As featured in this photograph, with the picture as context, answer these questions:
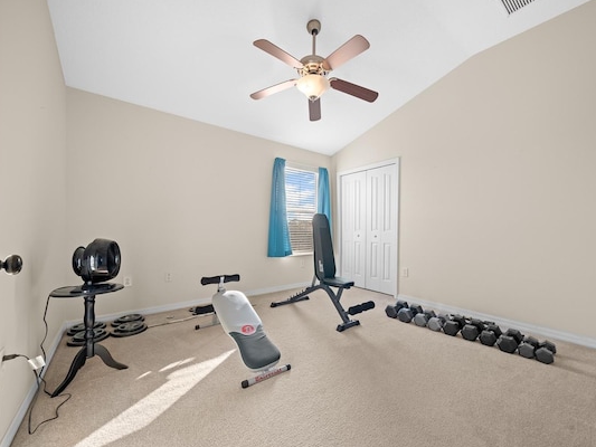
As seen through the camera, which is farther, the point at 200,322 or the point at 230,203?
the point at 230,203

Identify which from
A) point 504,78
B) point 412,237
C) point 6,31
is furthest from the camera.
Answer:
point 412,237

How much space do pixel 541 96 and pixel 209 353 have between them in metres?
3.92

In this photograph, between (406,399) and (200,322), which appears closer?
(406,399)

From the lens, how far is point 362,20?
2.49 meters

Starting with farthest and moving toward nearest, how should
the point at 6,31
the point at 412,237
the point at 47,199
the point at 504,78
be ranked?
the point at 412,237, the point at 504,78, the point at 47,199, the point at 6,31

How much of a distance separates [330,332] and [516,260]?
2063 mm

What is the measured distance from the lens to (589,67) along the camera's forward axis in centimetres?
220

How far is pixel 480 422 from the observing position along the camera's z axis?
1.42 metres

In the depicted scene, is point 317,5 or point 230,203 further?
point 230,203

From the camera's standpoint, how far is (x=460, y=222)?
3.11m

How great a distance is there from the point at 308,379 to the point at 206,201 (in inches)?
106

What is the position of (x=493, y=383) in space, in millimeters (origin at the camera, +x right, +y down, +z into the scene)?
(1361, 1111, 1762)

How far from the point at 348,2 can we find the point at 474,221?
2563mm

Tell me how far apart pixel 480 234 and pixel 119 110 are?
14.2 ft

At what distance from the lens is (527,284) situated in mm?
2557

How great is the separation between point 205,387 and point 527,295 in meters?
3.04

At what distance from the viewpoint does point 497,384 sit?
5.73 feet

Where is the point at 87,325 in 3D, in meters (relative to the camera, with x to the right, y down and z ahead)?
(-1.48, 0.73, 2.05)

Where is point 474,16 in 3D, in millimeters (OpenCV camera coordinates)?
(1705, -1983, 2489)

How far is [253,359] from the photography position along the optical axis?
1835 millimetres

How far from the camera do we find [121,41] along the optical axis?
2.55 meters

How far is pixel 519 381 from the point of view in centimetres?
177
